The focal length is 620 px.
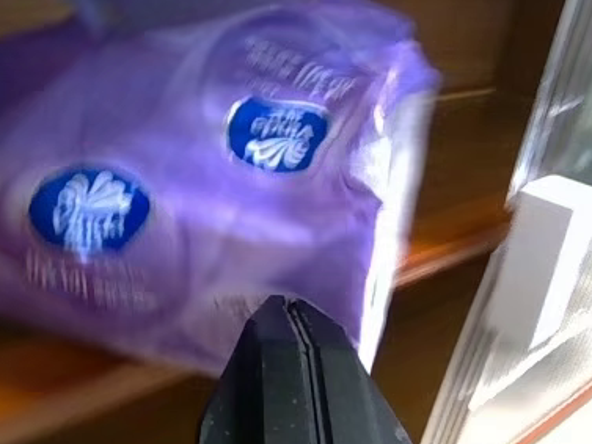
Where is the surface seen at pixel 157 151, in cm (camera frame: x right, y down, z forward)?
(-2.9, -1.4, 12.7)

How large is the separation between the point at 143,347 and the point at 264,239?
3.6 cm

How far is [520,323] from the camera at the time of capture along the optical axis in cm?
23.7

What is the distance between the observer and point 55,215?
0.121 meters

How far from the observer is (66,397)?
4.77 inches

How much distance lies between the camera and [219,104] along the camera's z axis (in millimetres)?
134

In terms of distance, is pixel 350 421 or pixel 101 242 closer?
pixel 350 421

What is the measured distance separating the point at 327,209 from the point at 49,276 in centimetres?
5.9

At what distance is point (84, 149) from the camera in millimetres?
126

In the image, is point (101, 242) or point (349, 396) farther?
point (101, 242)

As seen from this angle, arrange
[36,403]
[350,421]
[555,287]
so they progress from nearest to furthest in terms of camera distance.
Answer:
1. [350,421]
2. [36,403]
3. [555,287]

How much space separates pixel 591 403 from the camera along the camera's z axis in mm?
437

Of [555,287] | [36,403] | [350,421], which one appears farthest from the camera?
[555,287]

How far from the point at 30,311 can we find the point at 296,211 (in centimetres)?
6.2

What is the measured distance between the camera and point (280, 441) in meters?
0.069

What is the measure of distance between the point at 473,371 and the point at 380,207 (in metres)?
0.177

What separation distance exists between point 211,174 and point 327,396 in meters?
0.062

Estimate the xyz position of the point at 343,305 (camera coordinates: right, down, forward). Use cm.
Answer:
(0.8, 1.5, 11.4)

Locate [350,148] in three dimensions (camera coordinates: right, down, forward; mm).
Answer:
(11, -15, 134)

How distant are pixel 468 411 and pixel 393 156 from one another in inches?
7.83

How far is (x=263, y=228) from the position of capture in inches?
4.92

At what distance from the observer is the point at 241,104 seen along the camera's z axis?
134 millimetres
